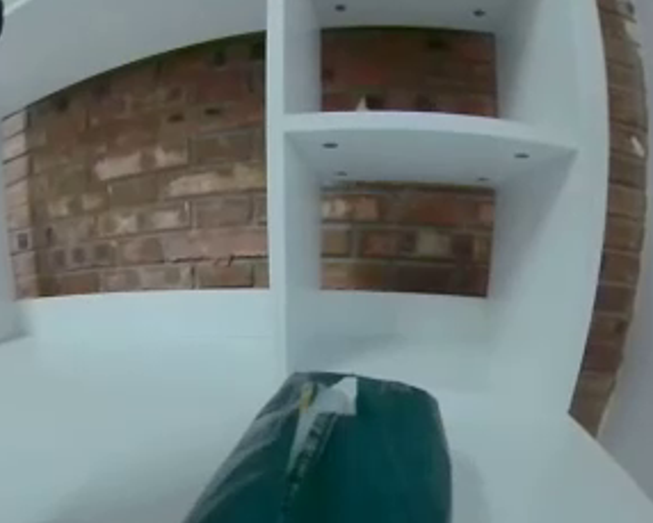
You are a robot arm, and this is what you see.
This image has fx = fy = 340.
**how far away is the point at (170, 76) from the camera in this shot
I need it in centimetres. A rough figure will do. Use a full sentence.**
The point at (170, 76) is at a depth of 66 cm.

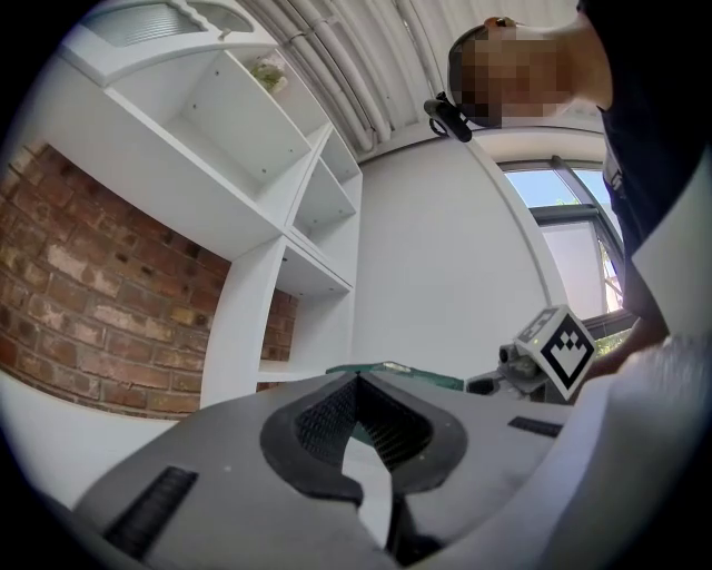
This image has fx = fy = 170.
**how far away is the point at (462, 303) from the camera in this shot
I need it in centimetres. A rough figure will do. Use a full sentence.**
The point at (462, 303) is at a depth of 69 cm.

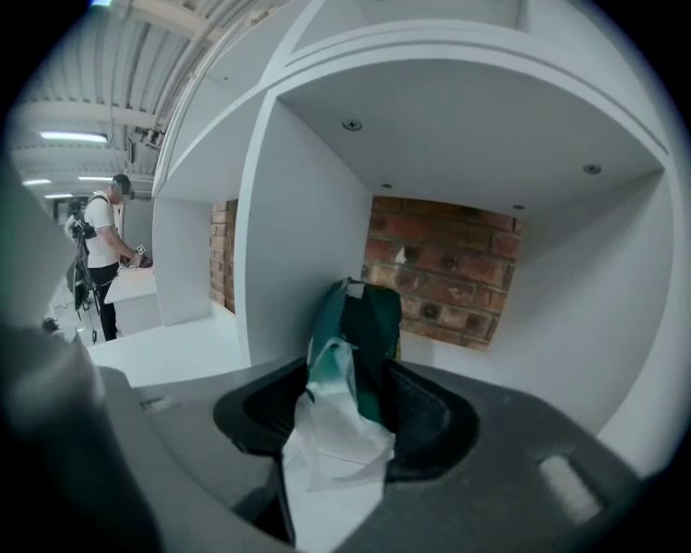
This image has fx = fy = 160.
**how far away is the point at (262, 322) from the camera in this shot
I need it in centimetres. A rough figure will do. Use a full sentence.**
The point at (262, 322) is at a depth of 11 cm.

